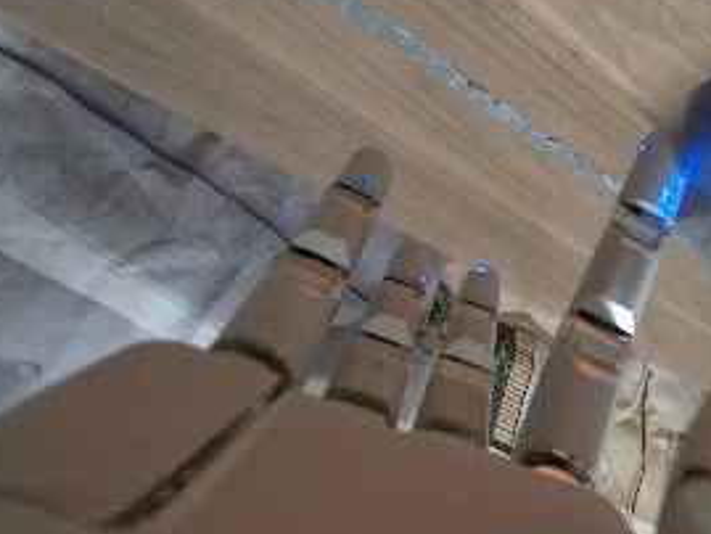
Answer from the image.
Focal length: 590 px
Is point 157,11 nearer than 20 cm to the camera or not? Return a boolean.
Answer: False
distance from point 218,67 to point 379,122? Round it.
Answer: About 11 cm.
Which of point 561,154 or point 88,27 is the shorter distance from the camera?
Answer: Point 561,154.
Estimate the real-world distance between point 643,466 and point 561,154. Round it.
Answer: About 50 cm.
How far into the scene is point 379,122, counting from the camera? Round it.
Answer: About 39 cm.
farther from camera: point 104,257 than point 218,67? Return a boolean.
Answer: True
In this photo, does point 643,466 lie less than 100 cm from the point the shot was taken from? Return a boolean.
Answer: True
